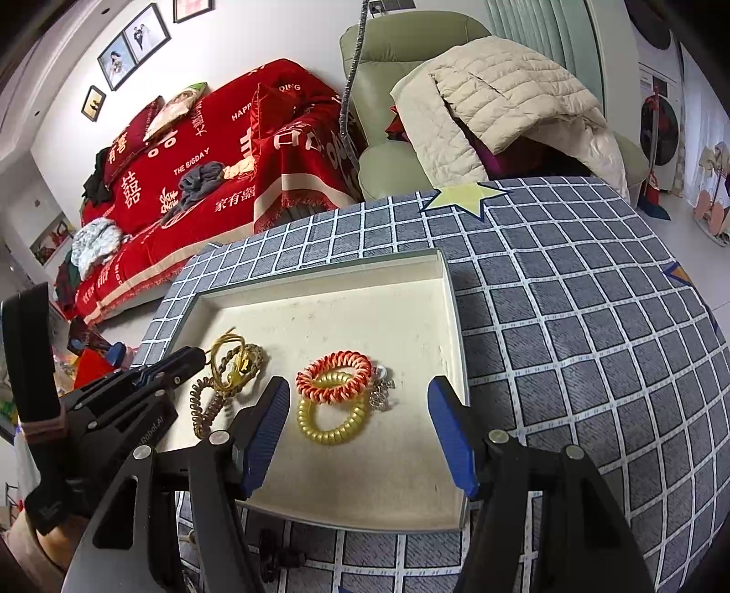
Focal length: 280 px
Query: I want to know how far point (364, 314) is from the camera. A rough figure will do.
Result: From the viewpoint of this photo, point (364, 314) is 25 centimetres away.
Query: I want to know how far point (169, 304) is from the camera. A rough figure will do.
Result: From the viewpoint of this photo, point (169, 304) is 39 centimetres away.
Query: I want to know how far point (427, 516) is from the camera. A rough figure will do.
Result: From the viewpoint of this photo, point (427, 516) is 13 centimetres away.
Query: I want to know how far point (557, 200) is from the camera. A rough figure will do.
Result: From the viewpoint of this photo, point (557, 200) is 28 centimetres away.
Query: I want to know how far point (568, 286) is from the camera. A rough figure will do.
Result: From the viewpoint of this photo, point (568, 286) is 20 centimetres away.
